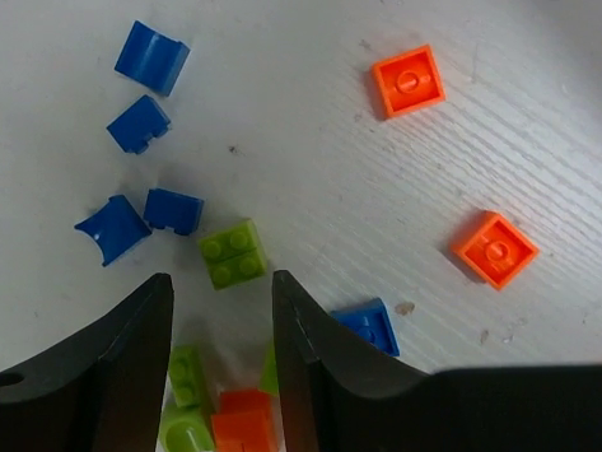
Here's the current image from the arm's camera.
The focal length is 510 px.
Prompt: Seen from the wrist camera, is moving the orange cube at (243,423) toward the orange lego at (407,79) a move to the right or to the left?
Response: Right

Prompt: The yellow-green lego at (183,433) is the target. Which way does the orange lego at (407,79) have to move in the image to reach it, right or left?
Response: Left

Prompt: Would the gripper, opening to 2.8cm, be too small for the orange lego at (407,79)? Yes or no?
Response: No

Prompt: The yellow-green lego at (183,433) won't move. To reach it, does the orange lego at (407,79) go up or down in the image?
Response: Down

